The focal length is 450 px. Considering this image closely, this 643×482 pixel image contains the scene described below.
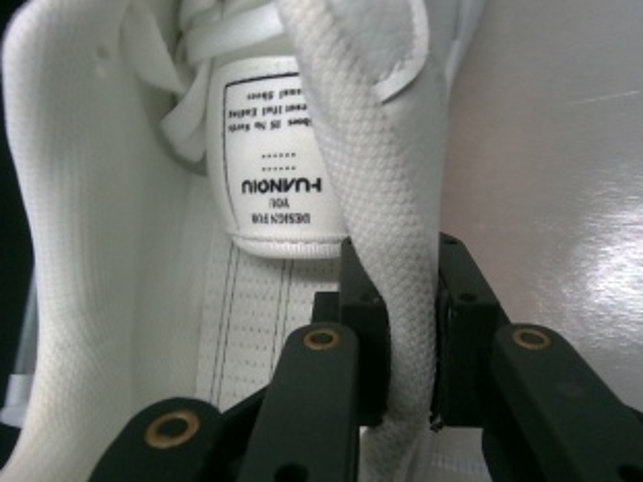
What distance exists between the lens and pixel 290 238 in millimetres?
139

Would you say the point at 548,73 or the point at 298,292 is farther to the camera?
the point at 548,73

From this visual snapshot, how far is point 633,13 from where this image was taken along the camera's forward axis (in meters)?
0.166

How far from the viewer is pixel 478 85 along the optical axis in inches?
7.65

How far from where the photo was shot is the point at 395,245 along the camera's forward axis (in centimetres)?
7.6

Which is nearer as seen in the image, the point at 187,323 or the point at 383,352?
the point at 383,352

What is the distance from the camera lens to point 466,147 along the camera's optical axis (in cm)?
19.3

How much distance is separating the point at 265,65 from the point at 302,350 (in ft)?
0.350

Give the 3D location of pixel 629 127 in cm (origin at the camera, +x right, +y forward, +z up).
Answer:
(11.8, 16.2, 4.4)

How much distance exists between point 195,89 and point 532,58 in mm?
138

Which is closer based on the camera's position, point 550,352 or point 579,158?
point 550,352

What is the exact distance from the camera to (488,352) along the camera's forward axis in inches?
2.87

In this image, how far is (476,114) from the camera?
0.193 metres

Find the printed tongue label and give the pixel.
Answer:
[276, 162]

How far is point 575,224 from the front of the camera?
16.7 cm

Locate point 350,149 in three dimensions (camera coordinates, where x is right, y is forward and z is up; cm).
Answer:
(0.5, 7.3, 1.5)

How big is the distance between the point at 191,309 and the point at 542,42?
17.9cm

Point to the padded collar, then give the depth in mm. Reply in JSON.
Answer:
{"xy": [391, 178], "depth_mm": 74}

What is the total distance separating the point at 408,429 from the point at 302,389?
0.032 m
